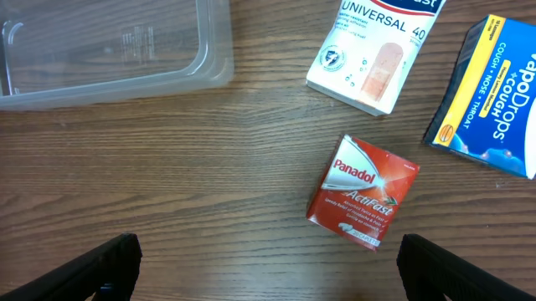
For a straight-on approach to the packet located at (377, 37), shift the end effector 9.0 centimetres to the right and 6.3 centimetres up.
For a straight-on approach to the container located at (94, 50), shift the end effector 20.4 centimetres to the left and 4.6 centimetres up.
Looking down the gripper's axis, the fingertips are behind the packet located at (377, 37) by 16.7 centimetres.
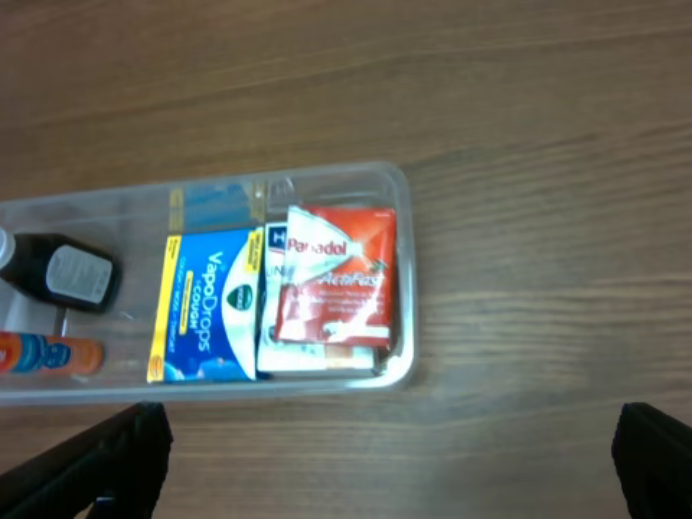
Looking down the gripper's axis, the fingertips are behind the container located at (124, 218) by 25.4 centimetres.
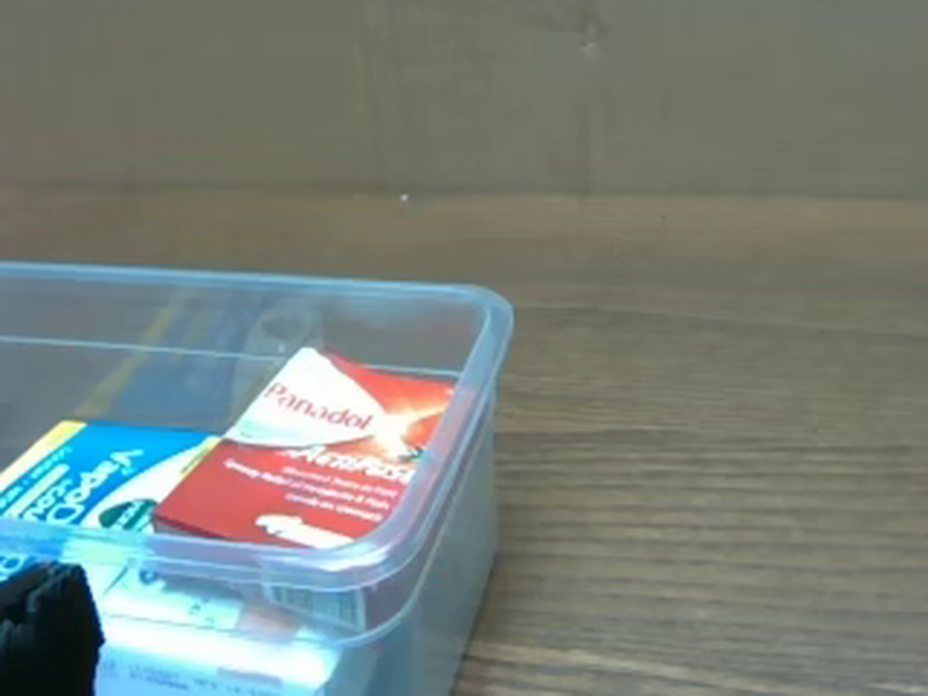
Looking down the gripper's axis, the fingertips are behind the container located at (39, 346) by 25.9 centimetres.
